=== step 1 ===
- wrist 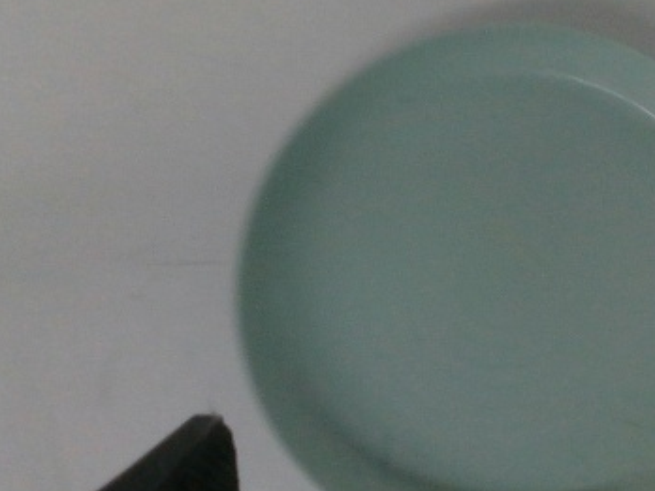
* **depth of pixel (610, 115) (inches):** 11.8
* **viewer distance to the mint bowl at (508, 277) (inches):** 11.5
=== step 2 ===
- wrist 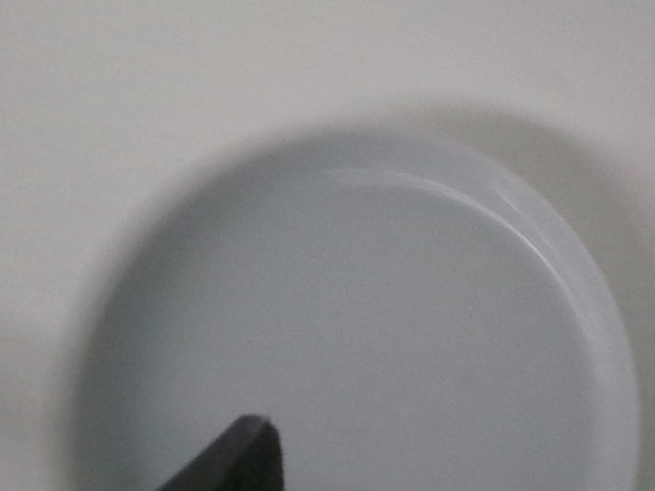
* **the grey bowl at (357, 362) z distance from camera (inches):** 10.4
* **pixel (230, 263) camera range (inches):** 11.6
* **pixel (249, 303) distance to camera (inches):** 11.3
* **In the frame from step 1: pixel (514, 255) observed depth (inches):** 11.6
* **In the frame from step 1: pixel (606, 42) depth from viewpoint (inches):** 11.8
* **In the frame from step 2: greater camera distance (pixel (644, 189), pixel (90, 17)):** pixel (90, 17)
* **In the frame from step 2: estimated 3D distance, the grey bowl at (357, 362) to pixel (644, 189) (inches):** 4.1
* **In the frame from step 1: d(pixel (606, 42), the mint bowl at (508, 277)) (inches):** 3.7
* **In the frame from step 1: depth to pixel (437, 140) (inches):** 12.2
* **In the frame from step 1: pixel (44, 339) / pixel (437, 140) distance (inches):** 6.2
